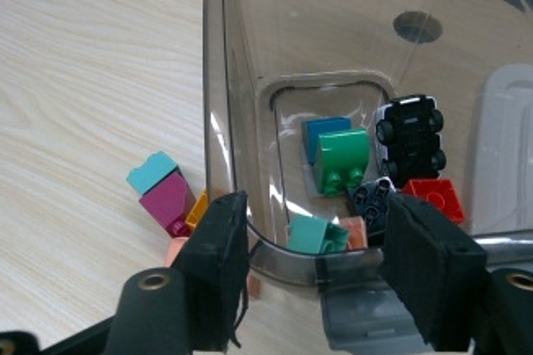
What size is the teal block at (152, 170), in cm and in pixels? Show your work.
Physical size ≈ 3.0 cm
Edge pixels: (132, 185), (169, 158)
Size in the image = sqrt((169 - 132)^2 + (185 - 158)^2) = 46 px
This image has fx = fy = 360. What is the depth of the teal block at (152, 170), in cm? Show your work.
Depth = focal length * physical size / size in the image = 360 * 3.0 / 46 = 23.5 cm
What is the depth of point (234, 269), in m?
0.081
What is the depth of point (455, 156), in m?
0.283
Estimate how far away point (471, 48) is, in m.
0.341
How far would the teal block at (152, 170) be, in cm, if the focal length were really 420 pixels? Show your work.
Depth = focal length * physical size / size in the image = 420 * 3.0 / 46 = 27.4 cm
